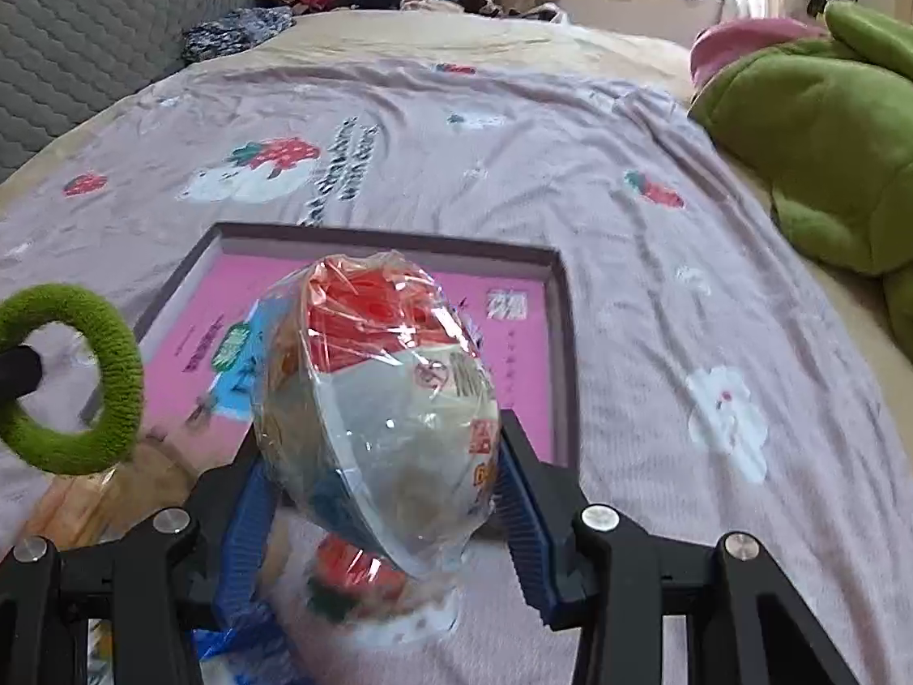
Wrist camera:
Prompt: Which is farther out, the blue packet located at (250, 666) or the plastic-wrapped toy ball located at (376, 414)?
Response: blue packet

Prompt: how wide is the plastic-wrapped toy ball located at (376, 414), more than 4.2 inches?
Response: no

